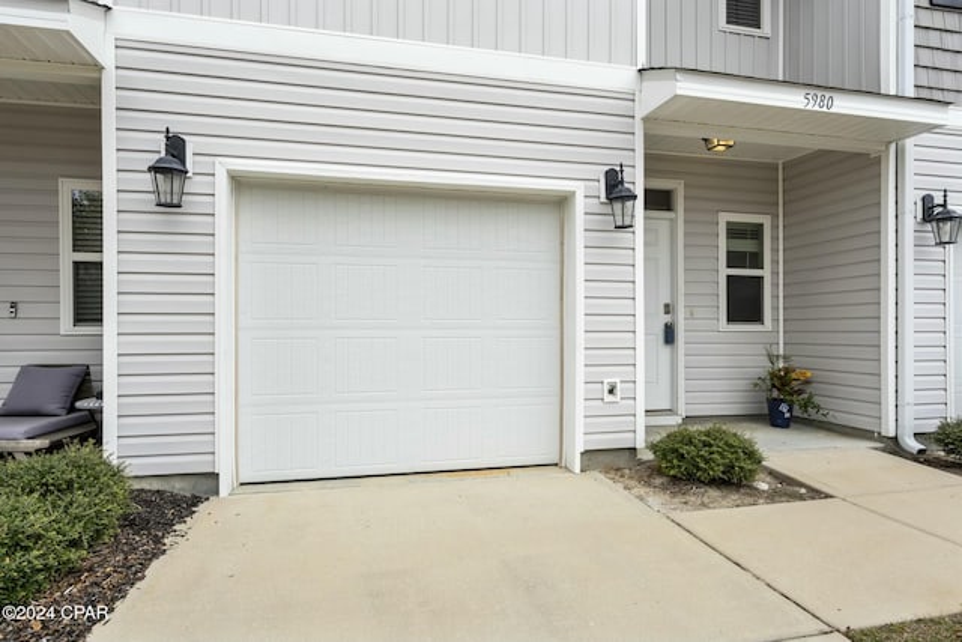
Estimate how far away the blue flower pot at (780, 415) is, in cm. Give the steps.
Edge pixels: (779, 398), (779, 428)
Real span ~ 29.0 cm
Span in the image = 428 - 398 = 30 px
Focal length ~ 560 px
Depth = focal length * real span / span in the image = 560 * 29.0 / 30 = 541.3 cm
